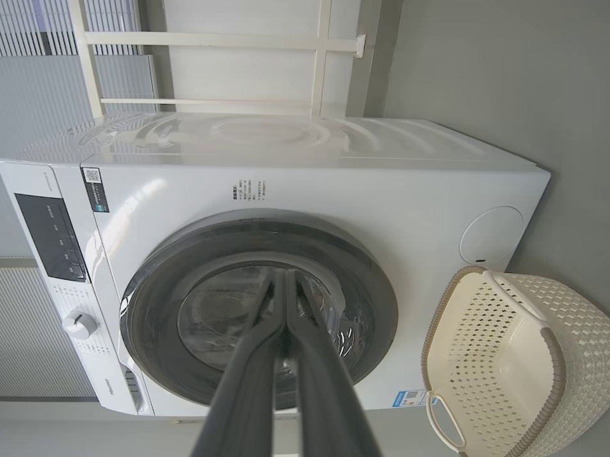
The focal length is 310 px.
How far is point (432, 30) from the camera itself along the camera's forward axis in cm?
80.6

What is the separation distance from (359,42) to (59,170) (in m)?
0.963

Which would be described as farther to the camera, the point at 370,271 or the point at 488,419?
the point at 488,419

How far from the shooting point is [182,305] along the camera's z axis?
48.6 centimetres

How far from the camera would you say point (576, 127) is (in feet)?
1.480

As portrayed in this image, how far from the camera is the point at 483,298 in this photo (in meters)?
0.523

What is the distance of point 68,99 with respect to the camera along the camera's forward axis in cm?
103.8

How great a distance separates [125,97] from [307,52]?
2.177 ft

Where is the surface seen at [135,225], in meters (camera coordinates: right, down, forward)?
(-0.241, -0.004, 0.425)

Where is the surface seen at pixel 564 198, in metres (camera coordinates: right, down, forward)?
(0.369, -0.043, 0.468)

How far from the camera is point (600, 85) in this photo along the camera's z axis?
0.414m

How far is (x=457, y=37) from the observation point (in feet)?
2.343

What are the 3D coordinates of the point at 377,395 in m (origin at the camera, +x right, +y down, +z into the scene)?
(0.155, 0.361, 0.689)

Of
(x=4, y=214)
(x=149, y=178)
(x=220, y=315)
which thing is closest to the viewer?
(x=149, y=178)

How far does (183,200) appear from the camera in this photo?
0.413 meters

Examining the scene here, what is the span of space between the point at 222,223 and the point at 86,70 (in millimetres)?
897

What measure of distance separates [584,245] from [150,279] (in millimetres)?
592

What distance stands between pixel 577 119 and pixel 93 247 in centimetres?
71.2

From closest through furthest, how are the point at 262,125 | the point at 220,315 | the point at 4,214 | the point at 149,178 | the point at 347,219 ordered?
the point at 149,178, the point at 347,219, the point at 220,315, the point at 262,125, the point at 4,214

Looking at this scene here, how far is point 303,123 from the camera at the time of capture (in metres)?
0.658

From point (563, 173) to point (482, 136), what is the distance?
18.7 cm

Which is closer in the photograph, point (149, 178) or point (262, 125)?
point (149, 178)

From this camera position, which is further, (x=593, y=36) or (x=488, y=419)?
(x=488, y=419)
